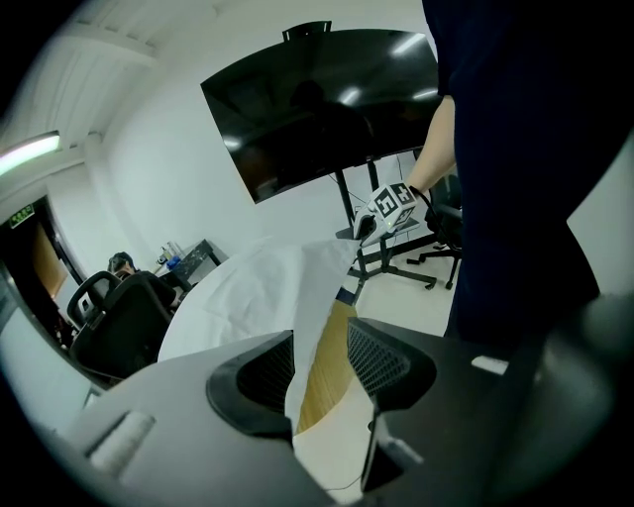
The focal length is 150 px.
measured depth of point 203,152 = 87.9 cm.
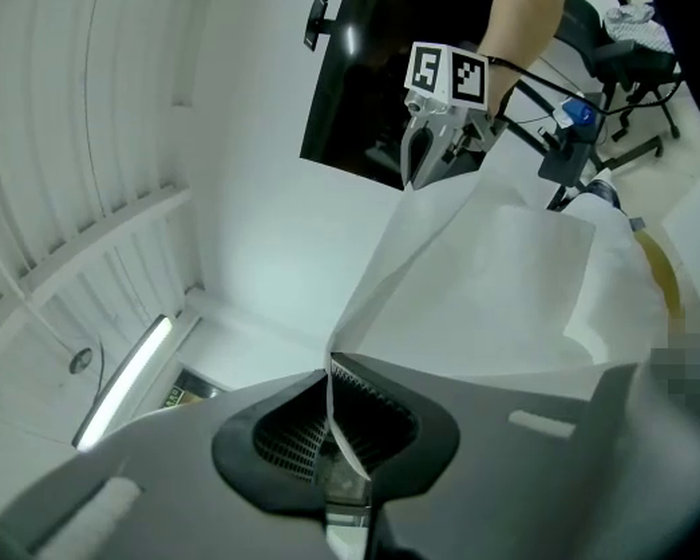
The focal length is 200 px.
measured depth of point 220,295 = 210.5 cm.
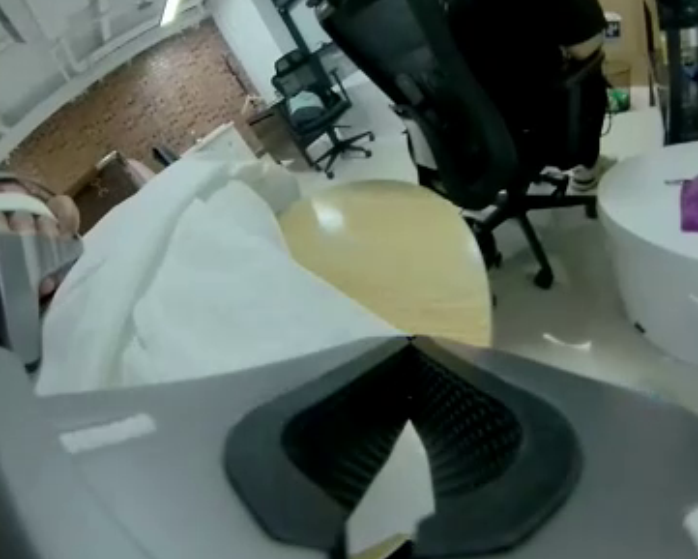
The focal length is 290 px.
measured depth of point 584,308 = 75.7 cm.
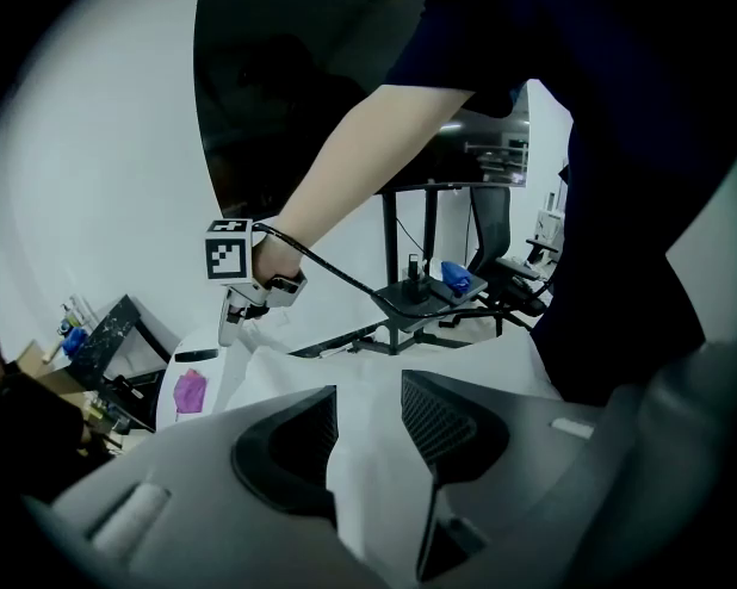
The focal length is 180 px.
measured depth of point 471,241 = 123.6 cm.
